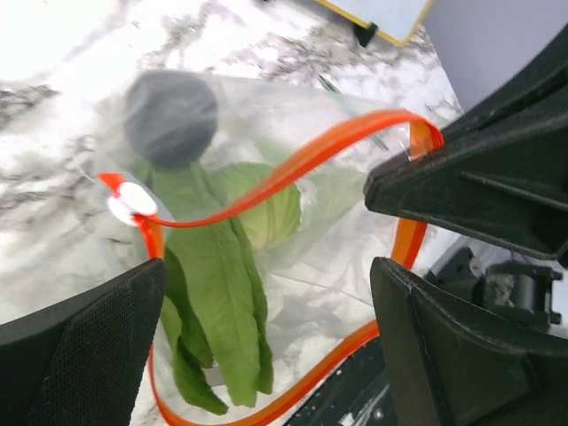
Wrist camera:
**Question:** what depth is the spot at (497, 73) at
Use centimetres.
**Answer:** Around 62.9cm.

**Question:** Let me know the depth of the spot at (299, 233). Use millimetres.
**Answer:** 429mm, roughly.

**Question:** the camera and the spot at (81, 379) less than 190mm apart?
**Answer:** yep

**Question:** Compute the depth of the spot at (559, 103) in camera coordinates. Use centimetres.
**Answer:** I'd estimate 12.8cm.

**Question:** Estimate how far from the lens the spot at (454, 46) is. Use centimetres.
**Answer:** Depth: 65.4cm.

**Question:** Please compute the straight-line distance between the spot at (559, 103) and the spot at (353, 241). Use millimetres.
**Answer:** approx 351mm

